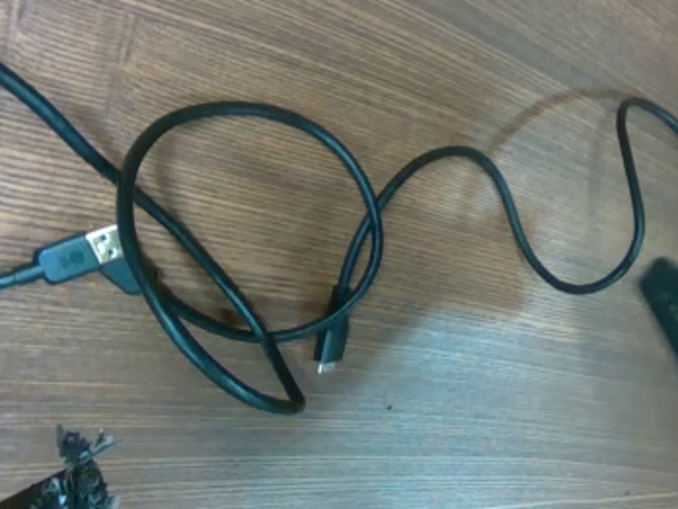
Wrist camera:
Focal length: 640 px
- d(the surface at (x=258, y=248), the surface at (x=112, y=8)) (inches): 4.4
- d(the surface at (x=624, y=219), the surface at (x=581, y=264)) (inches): 1.9
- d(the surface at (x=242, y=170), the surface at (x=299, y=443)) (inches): 5.5
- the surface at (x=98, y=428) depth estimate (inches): 10.9
